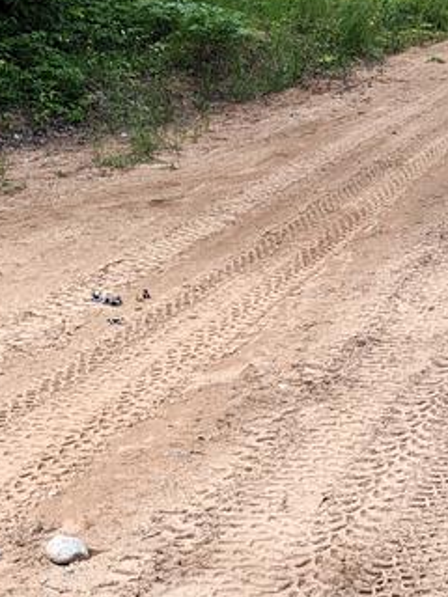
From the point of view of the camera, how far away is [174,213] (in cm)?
727

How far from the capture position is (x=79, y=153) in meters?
8.90

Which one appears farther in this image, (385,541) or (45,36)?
(45,36)

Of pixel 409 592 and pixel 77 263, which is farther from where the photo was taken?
pixel 77 263

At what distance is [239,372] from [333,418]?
0.59m

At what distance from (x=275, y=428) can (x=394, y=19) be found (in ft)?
36.4

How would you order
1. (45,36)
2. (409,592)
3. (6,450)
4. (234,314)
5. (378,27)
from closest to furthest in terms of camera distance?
(409,592) < (6,450) < (234,314) < (45,36) < (378,27)

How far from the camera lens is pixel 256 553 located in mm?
3493

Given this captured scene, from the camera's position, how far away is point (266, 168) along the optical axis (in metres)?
8.33

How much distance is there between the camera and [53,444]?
13.7ft

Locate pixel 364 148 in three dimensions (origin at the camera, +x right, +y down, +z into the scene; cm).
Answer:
(113, -120, 883)

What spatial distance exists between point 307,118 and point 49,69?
2410 millimetres

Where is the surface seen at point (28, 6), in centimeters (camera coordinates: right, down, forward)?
(-189, -283, 1048)

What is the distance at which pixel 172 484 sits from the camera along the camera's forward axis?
3902mm

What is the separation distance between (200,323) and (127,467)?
57.1 inches

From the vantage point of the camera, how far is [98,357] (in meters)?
5.01

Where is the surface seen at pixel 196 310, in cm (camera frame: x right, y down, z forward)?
(-14, 6, 552)

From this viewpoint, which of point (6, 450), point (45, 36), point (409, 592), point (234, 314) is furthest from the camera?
point (45, 36)

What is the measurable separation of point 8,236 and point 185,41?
15.9ft

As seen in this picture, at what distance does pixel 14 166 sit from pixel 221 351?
405cm

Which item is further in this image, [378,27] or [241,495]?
[378,27]

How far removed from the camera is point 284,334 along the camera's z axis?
17.1ft

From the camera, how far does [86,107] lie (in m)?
9.82
